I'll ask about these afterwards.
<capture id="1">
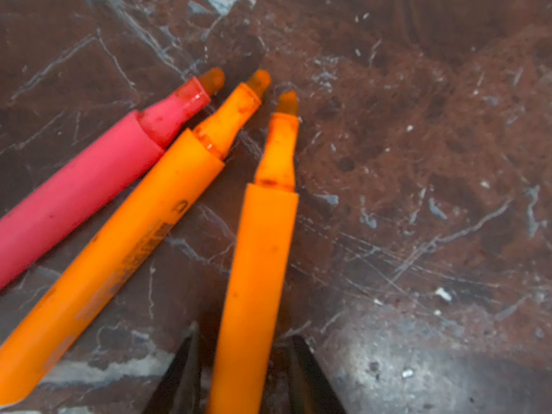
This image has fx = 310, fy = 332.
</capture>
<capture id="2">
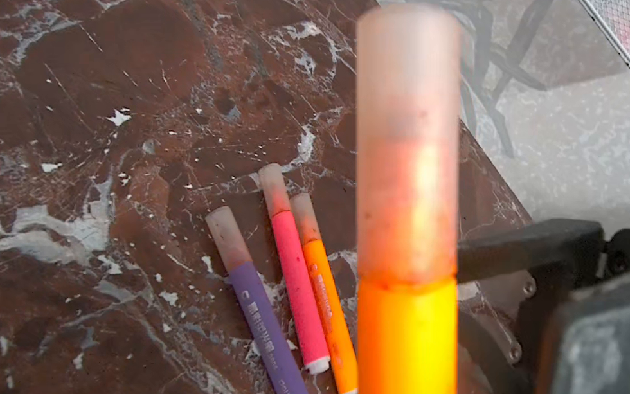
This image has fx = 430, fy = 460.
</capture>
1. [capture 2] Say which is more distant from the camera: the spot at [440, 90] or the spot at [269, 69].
The spot at [269, 69]
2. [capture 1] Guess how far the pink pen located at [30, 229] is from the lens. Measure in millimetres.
83 millimeters
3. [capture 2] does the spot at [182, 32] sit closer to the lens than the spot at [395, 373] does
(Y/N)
N
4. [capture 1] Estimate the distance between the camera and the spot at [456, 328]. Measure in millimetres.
105 millimeters
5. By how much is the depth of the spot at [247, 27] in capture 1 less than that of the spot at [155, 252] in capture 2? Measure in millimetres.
170 millimeters
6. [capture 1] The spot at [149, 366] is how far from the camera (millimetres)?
101 millimeters
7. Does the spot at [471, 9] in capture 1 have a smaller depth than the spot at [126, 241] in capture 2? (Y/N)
Y
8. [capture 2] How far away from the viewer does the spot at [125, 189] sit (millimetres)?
271 millimeters
